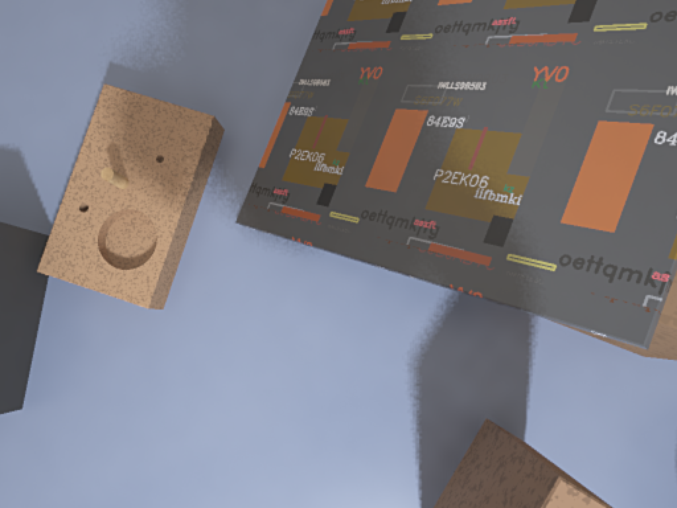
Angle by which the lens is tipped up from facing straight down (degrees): 8
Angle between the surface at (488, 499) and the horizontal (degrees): 90
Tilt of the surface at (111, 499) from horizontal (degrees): 0
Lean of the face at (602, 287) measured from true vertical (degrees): 53
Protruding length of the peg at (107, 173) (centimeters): 2
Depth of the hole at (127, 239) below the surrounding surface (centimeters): 1
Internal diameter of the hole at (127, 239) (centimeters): 3
